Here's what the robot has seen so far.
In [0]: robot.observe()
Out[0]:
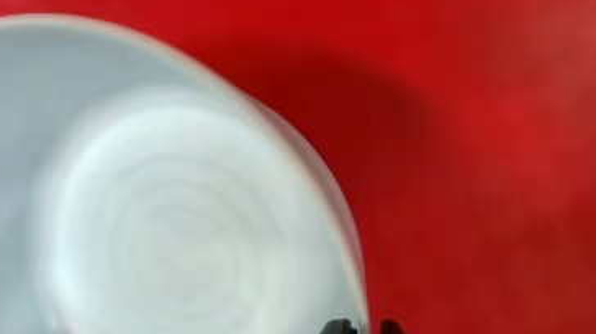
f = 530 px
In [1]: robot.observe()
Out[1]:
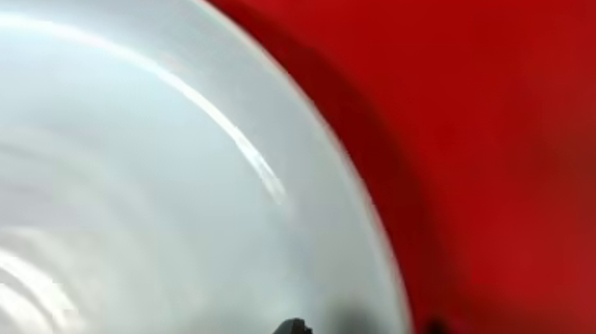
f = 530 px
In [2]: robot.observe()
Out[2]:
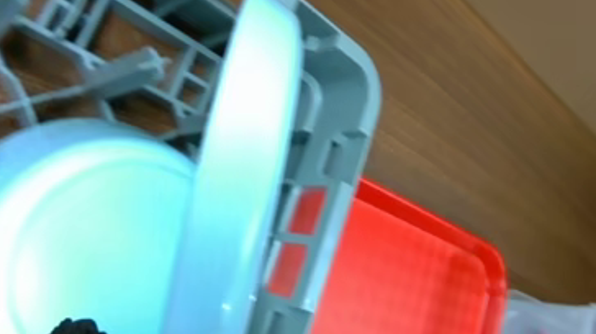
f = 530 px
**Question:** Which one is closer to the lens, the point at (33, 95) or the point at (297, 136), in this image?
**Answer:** the point at (33, 95)

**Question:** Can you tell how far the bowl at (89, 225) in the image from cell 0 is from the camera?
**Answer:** about 13.1 cm

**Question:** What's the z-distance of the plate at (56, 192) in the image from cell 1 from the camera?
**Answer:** about 12.0 cm

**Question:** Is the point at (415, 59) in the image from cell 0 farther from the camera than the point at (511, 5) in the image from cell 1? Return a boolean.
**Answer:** true

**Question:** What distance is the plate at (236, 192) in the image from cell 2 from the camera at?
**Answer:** about 14.0 cm

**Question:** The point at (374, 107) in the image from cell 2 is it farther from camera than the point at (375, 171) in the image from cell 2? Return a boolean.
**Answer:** false

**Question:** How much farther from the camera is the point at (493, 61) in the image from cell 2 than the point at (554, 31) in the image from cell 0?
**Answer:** 35.7 cm

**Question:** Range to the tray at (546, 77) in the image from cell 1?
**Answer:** about 11.5 cm

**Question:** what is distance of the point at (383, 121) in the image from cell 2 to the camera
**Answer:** about 43.2 cm

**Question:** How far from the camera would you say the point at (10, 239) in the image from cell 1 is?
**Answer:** about 12.0 cm

